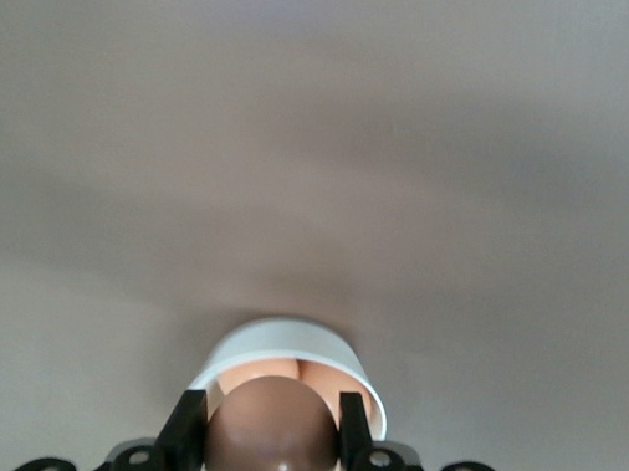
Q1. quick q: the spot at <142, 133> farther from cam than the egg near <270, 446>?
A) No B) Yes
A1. B)

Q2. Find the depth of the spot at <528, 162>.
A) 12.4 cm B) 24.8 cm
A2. B)

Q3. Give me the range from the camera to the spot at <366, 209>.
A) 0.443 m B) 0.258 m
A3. B)

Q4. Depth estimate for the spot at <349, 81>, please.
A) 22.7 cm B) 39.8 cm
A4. A)

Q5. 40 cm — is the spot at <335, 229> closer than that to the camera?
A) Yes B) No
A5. A)

